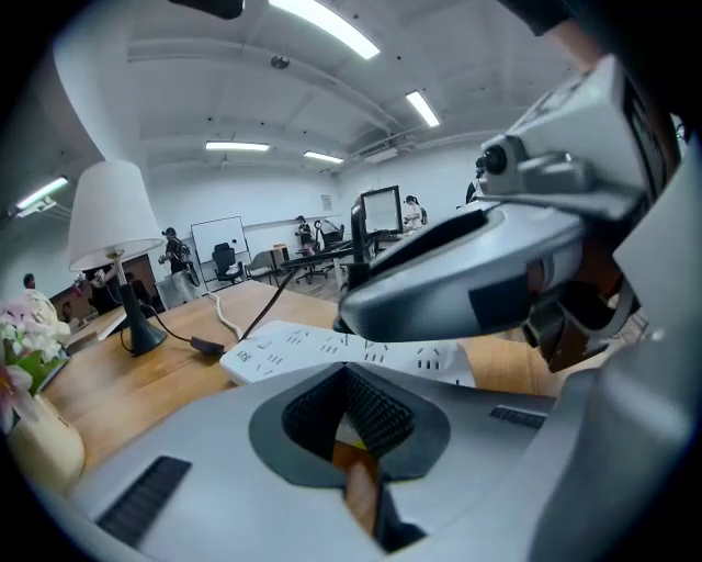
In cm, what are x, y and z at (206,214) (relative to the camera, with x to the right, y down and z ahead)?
(-314.1, -148.1, 285.8)

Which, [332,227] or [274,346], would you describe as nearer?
[274,346]

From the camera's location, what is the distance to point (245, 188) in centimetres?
339.5

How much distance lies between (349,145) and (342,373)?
18.232 feet

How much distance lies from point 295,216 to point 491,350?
5116 mm

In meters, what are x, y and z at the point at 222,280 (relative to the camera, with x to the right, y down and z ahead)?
(-2.673, -0.021, 3.007)

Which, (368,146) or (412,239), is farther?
(368,146)

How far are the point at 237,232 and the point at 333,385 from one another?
4.42 m

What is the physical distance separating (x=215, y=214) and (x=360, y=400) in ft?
14.72

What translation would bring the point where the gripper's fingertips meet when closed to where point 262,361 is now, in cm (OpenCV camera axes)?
(-8.7, 2.1, 2.4)

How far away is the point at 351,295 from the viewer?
7.1cm

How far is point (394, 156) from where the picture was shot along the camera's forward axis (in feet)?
13.19

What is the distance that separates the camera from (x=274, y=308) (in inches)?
12.82

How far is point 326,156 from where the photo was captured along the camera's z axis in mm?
3682

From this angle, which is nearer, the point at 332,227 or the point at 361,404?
the point at 361,404

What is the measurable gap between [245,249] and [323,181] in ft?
11.15

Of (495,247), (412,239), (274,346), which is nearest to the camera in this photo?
(495,247)

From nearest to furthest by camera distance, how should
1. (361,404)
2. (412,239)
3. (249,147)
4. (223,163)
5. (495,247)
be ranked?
(495,247) < (361,404) < (412,239) < (249,147) < (223,163)

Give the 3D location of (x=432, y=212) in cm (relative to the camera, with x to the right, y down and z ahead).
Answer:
(222.5, -183.6, 394.6)

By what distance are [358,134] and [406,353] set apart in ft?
16.84

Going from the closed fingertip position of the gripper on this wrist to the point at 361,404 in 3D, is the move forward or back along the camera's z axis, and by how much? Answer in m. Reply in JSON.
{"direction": "back", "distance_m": 0.028}

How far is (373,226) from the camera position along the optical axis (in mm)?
1612

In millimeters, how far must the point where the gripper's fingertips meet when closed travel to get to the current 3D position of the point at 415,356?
44

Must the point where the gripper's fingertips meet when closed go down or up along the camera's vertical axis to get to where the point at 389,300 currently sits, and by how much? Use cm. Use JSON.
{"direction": "up", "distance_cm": 4.7}

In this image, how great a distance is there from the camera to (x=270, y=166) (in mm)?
3745

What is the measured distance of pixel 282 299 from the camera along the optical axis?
0.37 m

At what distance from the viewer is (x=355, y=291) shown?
0.07 meters
